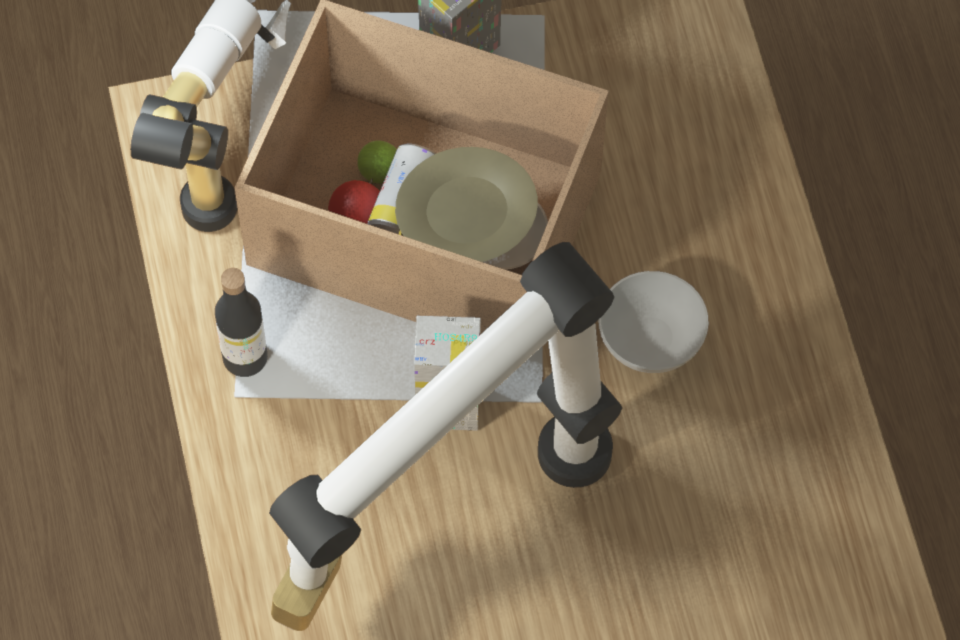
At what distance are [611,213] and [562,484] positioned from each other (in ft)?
1.33

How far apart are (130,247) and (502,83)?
114.1cm

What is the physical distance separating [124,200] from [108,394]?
0.35 metres

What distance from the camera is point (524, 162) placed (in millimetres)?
3963

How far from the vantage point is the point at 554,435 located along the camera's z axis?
3.73m

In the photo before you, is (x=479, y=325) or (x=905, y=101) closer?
(x=479, y=325)

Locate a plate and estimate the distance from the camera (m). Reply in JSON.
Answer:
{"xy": [467, 202], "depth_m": 3.804}

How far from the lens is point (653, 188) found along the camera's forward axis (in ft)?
12.97

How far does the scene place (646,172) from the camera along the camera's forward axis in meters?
3.96

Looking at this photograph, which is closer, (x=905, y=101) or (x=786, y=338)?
(x=786, y=338)

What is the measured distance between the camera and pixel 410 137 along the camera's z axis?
3.98 meters

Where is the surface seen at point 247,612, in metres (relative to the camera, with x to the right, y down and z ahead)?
(-0.295, 0.371, 3.685)

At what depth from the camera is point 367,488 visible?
3.31m

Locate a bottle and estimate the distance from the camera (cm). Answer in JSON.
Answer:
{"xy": [240, 326], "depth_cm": 369.3}

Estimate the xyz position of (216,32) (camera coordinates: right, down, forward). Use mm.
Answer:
(-347, -379, 3829)

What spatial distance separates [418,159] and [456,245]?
0.469ft

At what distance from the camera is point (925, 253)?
4779 mm

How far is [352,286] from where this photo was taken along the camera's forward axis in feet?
12.58

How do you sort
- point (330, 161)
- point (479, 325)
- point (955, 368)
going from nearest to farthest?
point (479, 325)
point (330, 161)
point (955, 368)
